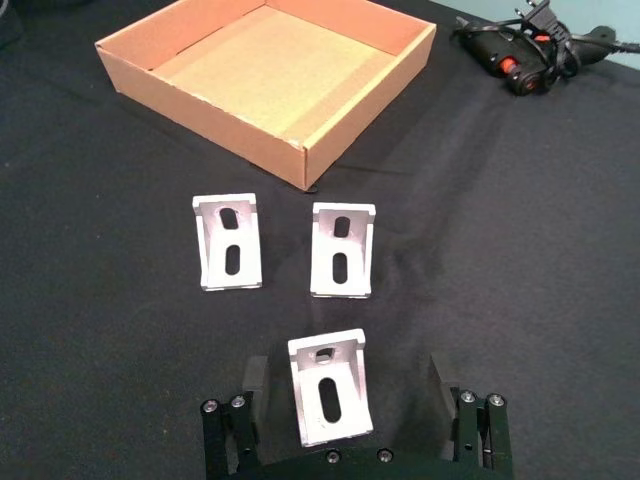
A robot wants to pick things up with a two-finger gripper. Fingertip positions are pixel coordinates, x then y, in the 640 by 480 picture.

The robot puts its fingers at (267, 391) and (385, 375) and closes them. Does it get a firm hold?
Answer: Yes

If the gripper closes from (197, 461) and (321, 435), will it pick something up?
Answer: No

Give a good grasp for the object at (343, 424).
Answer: [[272, 404], [385, 383]]

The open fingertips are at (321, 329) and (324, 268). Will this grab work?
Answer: No

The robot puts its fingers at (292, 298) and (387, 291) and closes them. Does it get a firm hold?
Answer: No

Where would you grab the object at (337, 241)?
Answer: [[293, 259], [387, 261]]

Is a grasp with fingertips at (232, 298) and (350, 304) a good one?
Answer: No

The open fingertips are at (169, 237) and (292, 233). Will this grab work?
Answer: Yes

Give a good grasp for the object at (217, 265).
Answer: [[175, 250], [285, 232]]

